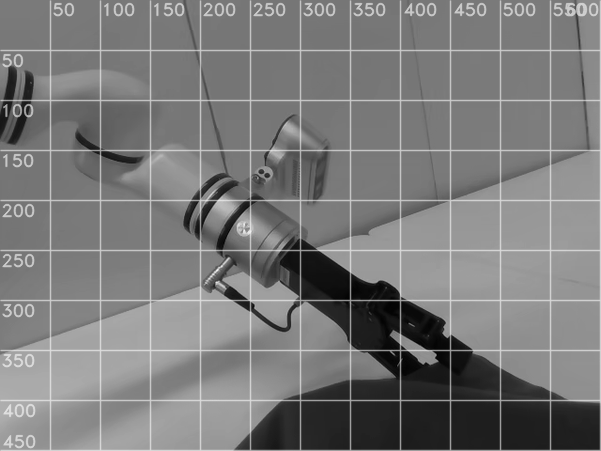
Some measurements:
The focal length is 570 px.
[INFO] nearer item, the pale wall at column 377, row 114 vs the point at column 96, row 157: the point at column 96, row 157
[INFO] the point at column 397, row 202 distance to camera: 105.1 centimetres
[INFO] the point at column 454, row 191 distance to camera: 110.8 centimetres
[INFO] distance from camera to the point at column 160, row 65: 83.3 centimetres
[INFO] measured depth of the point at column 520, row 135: 116.4 centimetres
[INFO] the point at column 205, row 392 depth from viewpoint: 55.1 centimetres
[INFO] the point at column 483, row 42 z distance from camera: 108.6 centimetres
